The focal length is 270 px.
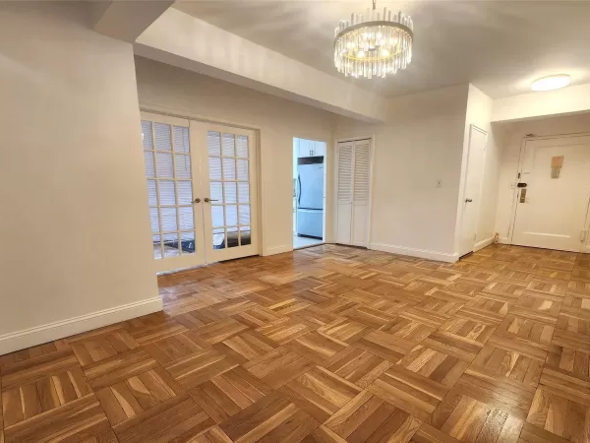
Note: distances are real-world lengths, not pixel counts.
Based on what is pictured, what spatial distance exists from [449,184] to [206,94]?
10.5 ft

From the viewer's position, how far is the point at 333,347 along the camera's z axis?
1.75m

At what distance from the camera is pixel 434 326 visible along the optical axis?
197 cm

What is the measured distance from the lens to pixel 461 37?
2.20 metres

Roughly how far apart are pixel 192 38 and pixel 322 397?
100 inches

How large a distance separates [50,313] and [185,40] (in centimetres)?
211

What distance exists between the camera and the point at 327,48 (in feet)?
8.14

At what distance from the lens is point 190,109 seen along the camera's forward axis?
3.17 meters

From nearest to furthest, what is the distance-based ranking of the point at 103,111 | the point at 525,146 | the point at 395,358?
the point at 395,358 < the point at 103,111 < the point at 525,146

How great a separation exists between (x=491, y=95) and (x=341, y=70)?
284 cm

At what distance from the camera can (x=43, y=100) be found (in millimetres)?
1742

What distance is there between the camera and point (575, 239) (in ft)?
13.0

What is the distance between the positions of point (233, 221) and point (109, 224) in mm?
1806

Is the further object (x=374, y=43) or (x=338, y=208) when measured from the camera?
(x=338, y=208)

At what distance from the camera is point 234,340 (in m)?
1.85

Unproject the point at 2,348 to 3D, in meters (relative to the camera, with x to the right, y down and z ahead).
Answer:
(-1.74, 0.76, 1.74)

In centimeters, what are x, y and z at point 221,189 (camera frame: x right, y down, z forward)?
(-93, -41, 361)

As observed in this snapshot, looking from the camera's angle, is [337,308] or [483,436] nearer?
[483,436]

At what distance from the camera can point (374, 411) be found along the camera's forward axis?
4.08 ft

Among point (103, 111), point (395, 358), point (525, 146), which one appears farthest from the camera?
point (525, 146)

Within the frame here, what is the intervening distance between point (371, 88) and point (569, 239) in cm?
385

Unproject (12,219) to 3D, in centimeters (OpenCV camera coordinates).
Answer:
(-167, -1, 172)

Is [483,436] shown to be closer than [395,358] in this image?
Yes
